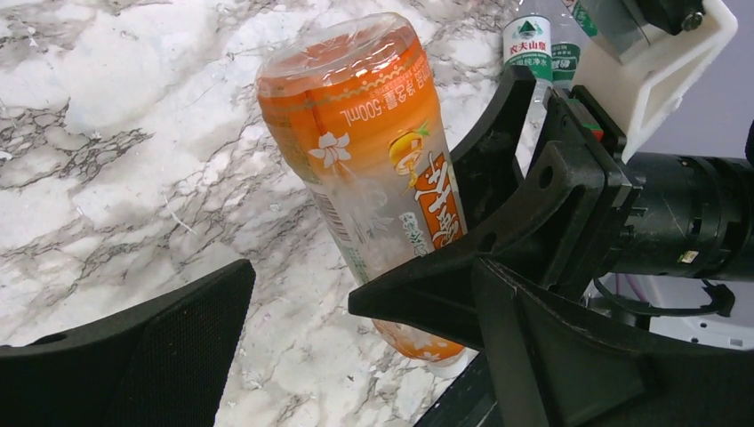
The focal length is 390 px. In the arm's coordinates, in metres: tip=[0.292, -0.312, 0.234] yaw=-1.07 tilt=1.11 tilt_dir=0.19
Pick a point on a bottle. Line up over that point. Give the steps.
Bottle: pixel (364, 150)
Going straight down, the gripper lands at: (239, 271)
Gap right in the image ≈ -0.010 m (as if seen from straight overhead; perspective puts the point's pixel right of the landing spot)
Gap up in the image ≈ 0.038 m
Image right, in the arm's axes = (cos(yaw), sin(yaw)) = (cos(-1.07), sin(-1.07)) = (0.480, -0.877)
Image up, in the arm's axes = (-sin(yaw), cos(yaw)) = (0.877, 0.480)
Move = gap right × image right + gap up × image up = -0.010 × (0.480, -0.877) + 0.038 × (0.877, 0.480) = (0.029, 0.027) m
Target = tip + move = (0.292, -0.312) + (0.029, 0.027) = (0.321, -0.285) m
Distance to move = √(0.029² + 0.027²) = 0.040 m
Lined up before moving (within 0.02 m)? 0.040 ≥ 0.02, so no
